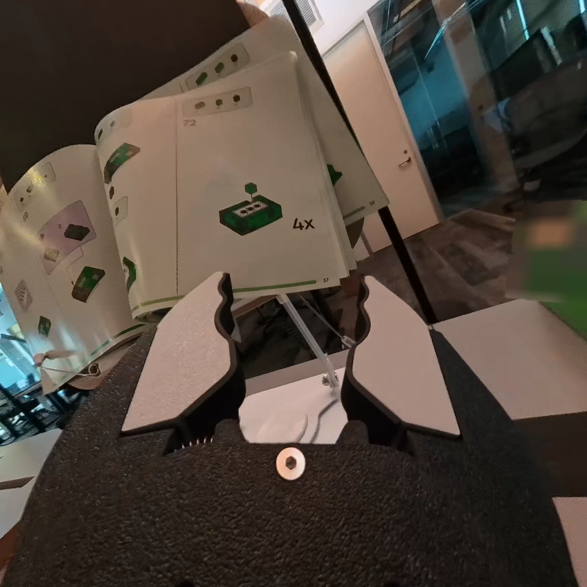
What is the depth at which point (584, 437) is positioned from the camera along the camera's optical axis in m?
0.145

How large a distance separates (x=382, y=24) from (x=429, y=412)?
4.056 metres

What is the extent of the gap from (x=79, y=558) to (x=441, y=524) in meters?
0.059

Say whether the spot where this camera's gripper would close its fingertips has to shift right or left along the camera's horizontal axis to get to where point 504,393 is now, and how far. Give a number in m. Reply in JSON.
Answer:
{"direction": "right", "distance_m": 0.163}

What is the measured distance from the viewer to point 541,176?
6.692 feet

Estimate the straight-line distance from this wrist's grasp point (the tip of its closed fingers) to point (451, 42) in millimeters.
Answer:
3841

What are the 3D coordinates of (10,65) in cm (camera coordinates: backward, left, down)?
(-23.9, 27.5, -22.2)

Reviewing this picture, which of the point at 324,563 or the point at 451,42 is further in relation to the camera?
the point at 451,42

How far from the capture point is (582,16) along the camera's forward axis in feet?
9.944

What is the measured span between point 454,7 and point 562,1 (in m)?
2.071

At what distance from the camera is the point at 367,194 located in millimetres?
175

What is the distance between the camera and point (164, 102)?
0.192 m

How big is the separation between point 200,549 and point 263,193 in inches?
6.68

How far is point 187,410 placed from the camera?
0.062 m

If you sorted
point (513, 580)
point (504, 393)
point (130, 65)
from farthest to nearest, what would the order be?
1. point (130, 65)
2. point (504, 393)
3. point (513, 580)

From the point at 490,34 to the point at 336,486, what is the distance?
199.63 inches

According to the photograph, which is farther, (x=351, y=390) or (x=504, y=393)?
(x=504, y=393)

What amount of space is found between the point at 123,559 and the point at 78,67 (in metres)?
0.349

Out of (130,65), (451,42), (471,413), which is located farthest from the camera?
(451,42)

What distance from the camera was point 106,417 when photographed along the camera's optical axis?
61 millimetres

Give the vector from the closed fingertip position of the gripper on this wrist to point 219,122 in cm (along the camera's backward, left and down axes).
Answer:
(-4.1, 5.5, -11.8)

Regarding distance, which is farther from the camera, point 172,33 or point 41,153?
point 41,153

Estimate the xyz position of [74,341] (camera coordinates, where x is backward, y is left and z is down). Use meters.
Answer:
(-0.218, 0.194, 0.042)

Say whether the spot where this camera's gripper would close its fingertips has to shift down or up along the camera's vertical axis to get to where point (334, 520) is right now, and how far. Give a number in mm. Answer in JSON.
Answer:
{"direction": "down", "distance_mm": 49}

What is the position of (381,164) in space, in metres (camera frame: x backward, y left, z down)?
(-3.099, -1.102, -1.618)

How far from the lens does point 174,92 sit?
200 mm

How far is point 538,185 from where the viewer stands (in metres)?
2.088
